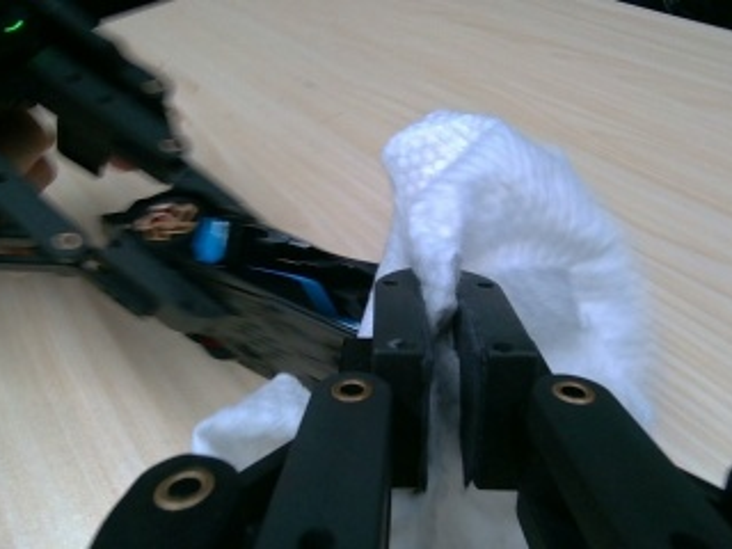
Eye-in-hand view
sensor-to-car at (266, 298) distance - 5 inches
straight-line distance the surface at (316, 410) to the folded white wipe at (506, 216) - 3 inches
greater camera distance (the folded white wipe at (506, 216), the surface at (104, 376)) - The surface at (104, 376)
